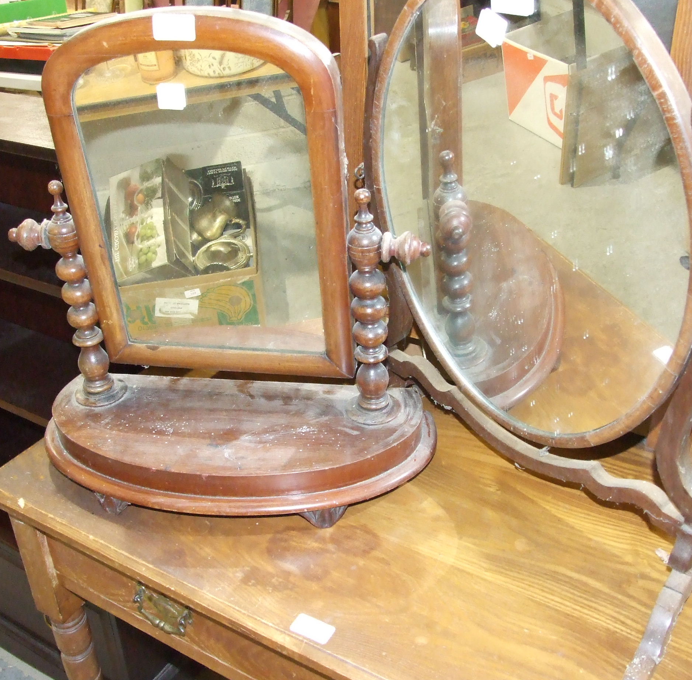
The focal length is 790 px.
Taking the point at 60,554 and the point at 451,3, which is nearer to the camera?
the point at 451,3

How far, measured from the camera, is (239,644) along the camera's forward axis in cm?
85

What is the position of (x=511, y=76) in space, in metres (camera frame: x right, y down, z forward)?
(0.15, -0.24, 0.72)

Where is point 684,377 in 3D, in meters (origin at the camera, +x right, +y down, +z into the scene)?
(0.29, 0.03, 0.67)

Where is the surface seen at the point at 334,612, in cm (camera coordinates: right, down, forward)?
(-1, 26, 76)

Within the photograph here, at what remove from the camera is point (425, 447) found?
2.88 ft

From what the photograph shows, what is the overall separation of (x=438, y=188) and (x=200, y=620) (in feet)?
1.75

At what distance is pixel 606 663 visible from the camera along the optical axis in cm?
70

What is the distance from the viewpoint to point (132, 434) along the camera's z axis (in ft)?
2.91

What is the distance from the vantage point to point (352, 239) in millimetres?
779

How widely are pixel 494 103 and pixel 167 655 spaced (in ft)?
3.81

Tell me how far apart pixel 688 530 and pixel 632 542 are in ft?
0.38

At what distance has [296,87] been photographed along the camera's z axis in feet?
2.41

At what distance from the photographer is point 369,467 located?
826mm

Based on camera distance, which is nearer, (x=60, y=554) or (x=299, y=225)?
(x=299, y=225)

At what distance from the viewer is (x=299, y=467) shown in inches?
31.7

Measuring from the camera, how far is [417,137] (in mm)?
831

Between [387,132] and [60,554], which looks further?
[60,554]

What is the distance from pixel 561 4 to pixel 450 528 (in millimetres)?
520

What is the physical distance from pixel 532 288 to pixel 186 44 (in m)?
0.41

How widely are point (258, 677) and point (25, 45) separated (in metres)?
1.40
